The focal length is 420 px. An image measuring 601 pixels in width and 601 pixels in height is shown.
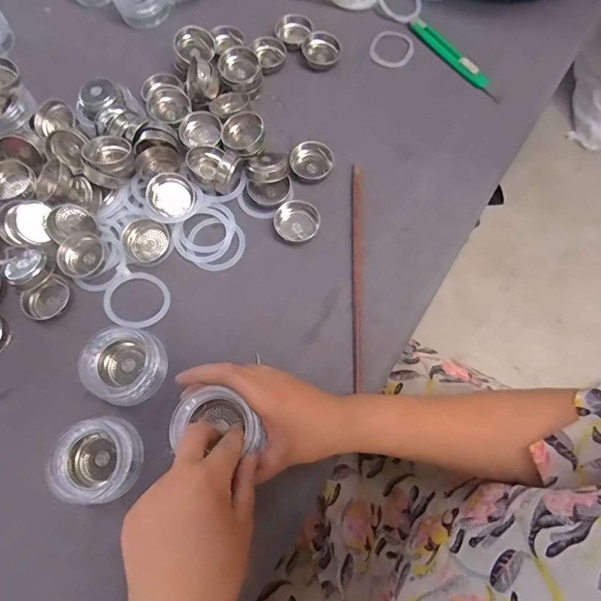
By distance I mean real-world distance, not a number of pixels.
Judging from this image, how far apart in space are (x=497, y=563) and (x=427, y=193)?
327mm

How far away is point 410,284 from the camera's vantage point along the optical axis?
40.3cm

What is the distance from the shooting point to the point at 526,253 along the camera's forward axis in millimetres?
1148

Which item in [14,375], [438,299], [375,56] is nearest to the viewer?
[14,375]

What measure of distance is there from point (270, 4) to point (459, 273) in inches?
32.41

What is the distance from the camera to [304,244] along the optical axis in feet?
1.373

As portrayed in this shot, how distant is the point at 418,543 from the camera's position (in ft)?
1.123

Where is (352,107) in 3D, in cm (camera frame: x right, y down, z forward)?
(5.9, -21.9, 47.2)

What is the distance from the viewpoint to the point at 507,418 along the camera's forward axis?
307mm

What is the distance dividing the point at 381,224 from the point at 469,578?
30.4 cm

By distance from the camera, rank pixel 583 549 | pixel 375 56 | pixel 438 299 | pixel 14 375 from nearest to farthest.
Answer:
pixel 583 549 < pixel 14 375 < pixel 375 56 < pixel 438 299

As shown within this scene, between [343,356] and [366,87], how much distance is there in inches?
12.56

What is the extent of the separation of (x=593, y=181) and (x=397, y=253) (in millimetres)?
1277

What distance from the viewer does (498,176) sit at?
44.1cm

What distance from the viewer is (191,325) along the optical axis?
0.399 meters

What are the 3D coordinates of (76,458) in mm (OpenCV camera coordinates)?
(-184, 130, 341)

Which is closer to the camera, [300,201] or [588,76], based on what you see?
[300,201]

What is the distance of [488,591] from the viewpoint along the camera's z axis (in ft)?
0.839

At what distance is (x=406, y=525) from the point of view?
1.258ft

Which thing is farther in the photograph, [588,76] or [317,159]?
[588,76]

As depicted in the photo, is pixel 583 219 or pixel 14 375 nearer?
pixel 14 375

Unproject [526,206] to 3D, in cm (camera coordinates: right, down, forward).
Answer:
(62.3, -26.1, 114.8)
